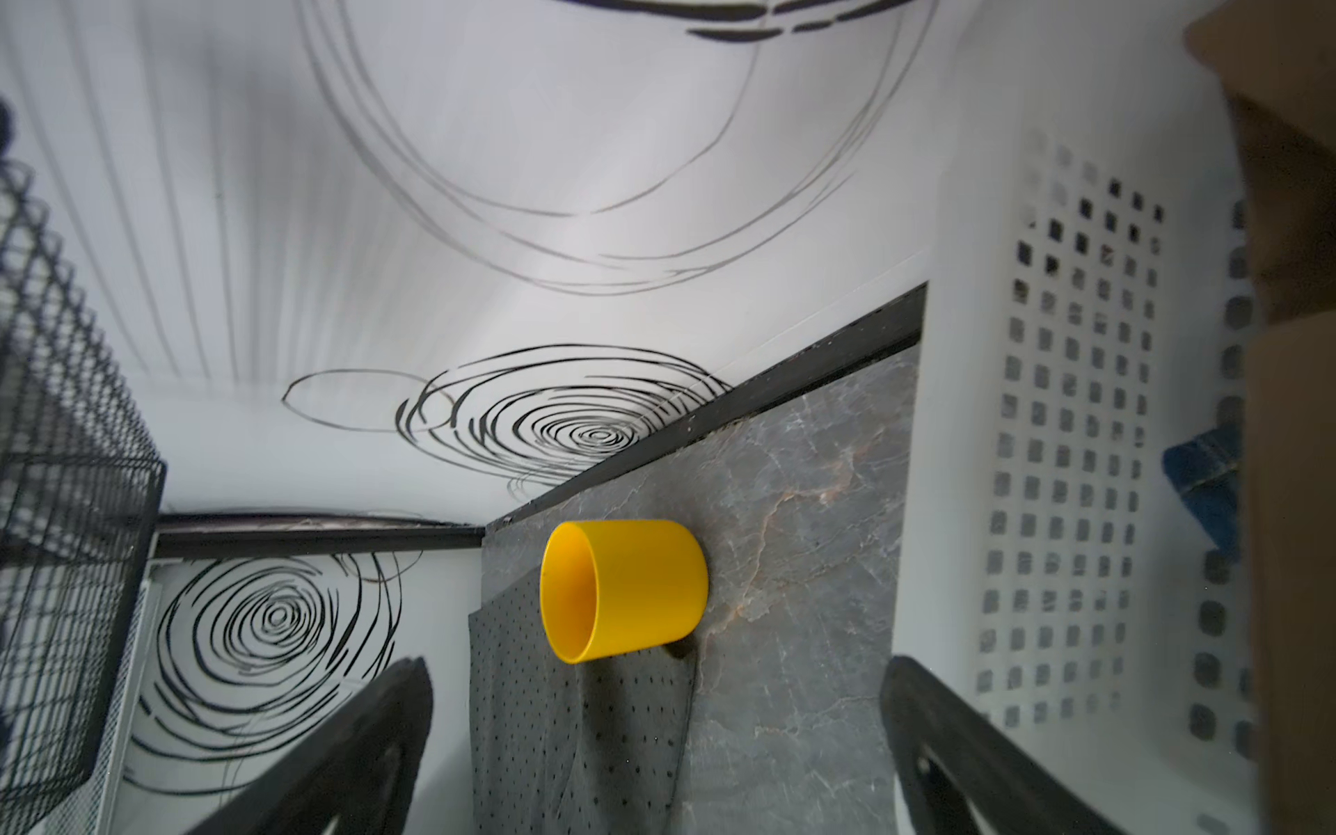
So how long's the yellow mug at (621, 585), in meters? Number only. 0.121
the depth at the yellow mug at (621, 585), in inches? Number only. 11.5
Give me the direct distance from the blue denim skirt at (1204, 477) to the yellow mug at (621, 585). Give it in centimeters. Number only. 25.7
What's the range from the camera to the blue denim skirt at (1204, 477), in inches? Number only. 6.1
